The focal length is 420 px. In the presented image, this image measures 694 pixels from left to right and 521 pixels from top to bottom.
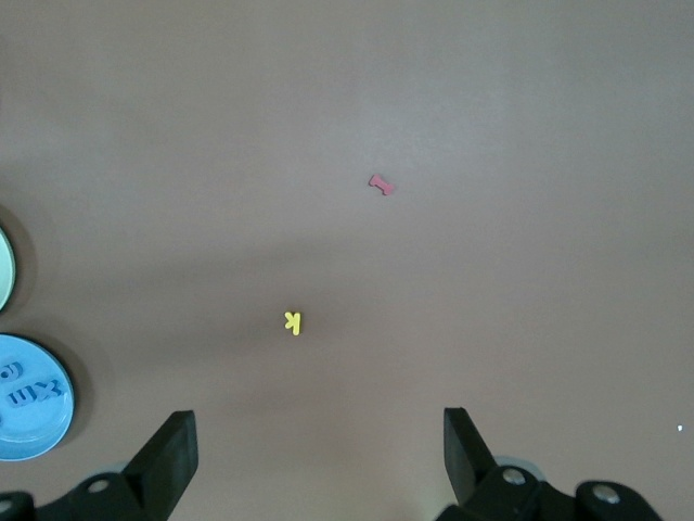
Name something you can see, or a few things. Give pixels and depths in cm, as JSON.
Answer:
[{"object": "yellow letter", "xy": [292, 322], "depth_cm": 61.7}]

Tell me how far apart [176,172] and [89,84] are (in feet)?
0.531

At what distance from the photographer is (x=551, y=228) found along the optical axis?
60.2 centimetres

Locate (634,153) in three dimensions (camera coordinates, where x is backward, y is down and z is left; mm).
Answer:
(-584, -153, -401)

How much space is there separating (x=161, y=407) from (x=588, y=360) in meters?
0.660

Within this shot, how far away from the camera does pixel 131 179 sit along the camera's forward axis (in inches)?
23.10

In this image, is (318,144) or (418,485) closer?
(318,144)

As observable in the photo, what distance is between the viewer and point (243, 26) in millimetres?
554

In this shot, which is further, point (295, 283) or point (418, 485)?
point (418, 485)

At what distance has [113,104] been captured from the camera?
570 millimetres

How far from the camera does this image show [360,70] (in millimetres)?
564

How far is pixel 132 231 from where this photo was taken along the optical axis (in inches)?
23.57

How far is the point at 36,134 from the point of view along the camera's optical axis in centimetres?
57.5

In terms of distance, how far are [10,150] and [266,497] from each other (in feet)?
2.096

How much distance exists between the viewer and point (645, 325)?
0.627m

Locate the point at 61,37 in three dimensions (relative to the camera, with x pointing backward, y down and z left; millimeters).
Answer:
(-555, -300, 385)

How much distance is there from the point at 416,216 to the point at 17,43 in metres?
0.585
